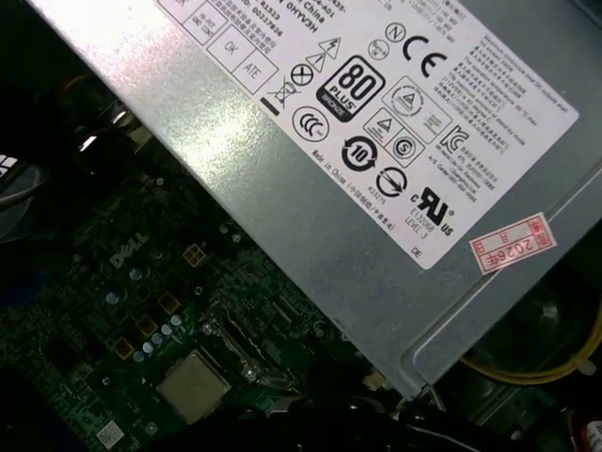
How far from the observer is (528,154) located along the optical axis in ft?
0.234

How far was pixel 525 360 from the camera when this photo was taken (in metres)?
0.217

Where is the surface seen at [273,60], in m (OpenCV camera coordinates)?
(-0.006, -0.034, 0.074)

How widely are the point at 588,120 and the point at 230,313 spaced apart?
185 millimetres

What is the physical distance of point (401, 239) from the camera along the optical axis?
2.82 inches

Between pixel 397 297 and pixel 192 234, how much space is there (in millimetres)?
167

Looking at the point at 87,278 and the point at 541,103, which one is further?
the point at 87,278

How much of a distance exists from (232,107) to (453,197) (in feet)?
0.154

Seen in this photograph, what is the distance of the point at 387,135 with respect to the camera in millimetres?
73

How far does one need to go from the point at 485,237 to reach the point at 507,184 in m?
0.011

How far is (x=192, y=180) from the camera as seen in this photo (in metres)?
0.219

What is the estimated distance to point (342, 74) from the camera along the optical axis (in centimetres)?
7.4

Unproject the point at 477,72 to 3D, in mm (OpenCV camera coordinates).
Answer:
(35, -31, 73)

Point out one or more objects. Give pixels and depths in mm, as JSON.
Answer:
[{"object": "silver power supply", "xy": [376, 141], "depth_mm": 73}]

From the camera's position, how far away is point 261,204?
0.073m

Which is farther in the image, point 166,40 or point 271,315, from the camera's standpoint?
point 271,315

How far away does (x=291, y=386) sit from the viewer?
0.211 metres
